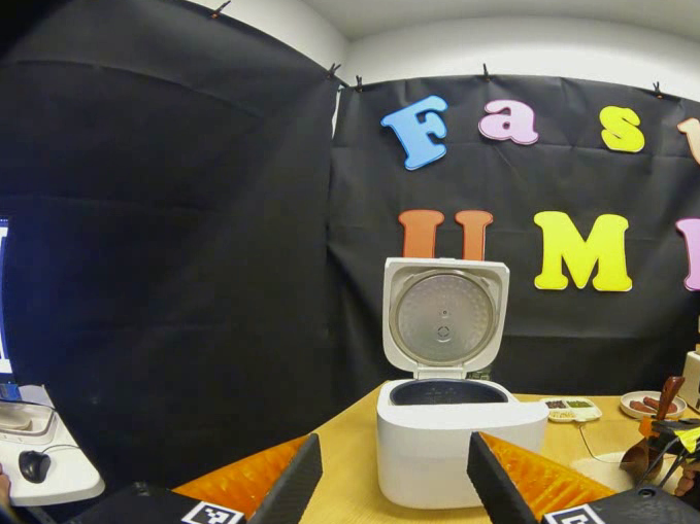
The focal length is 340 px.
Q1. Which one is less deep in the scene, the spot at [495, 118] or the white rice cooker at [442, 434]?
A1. The white rice cooker at [442, 434]

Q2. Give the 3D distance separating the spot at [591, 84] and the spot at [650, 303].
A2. 40.3 inches

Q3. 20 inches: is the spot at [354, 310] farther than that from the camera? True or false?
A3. True

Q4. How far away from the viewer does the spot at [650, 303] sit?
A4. 28.7 inches

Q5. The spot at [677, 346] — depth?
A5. 25.3 inches

